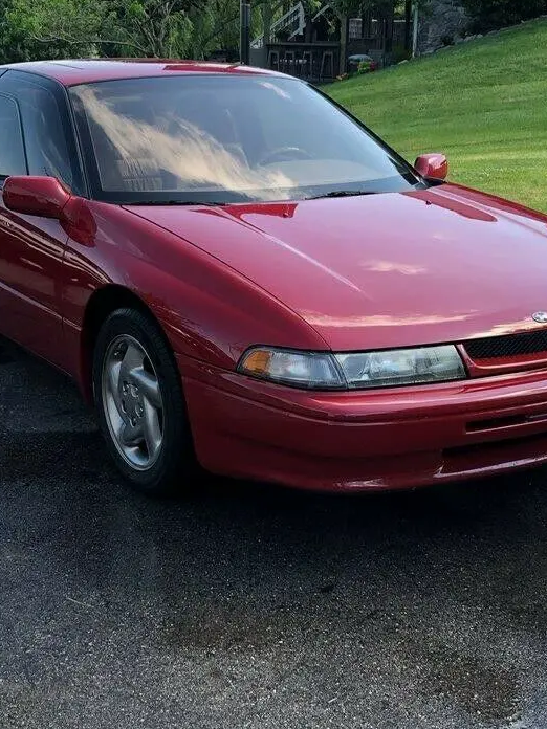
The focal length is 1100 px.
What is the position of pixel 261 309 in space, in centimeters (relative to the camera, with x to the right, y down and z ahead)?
(-4, -17, 340)

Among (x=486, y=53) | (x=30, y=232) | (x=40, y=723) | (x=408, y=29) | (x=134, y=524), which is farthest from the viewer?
(x=408, y=29)

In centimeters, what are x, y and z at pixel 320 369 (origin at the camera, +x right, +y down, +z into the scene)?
(14, 1, 327)

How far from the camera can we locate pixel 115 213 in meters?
4.09

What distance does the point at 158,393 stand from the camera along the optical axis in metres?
3.83

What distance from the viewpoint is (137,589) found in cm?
337

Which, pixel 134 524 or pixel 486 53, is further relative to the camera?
pixel 486 53

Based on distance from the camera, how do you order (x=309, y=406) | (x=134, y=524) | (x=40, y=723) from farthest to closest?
(x=134, y=524)
(x=309, y=406)
(x=40, y=723)

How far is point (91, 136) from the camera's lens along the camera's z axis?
4.51 metres

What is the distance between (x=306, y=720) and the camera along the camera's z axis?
2.71 meters

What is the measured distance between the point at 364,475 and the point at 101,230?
1440 mm

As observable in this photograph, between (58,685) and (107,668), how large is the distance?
0.47 ft

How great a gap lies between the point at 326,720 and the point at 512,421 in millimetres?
1145

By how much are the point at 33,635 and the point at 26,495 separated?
106cm

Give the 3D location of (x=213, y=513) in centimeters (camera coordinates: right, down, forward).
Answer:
(-22, 53, 392)

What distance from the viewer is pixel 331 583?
11.2ft

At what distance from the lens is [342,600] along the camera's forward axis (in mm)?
3309

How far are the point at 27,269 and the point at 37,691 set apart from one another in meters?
2.19

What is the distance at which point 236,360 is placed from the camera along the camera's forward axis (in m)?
3.39

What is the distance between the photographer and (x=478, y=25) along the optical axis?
28.2 metres

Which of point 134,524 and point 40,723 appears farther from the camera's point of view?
point 134,524

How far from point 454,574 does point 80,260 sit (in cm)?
180
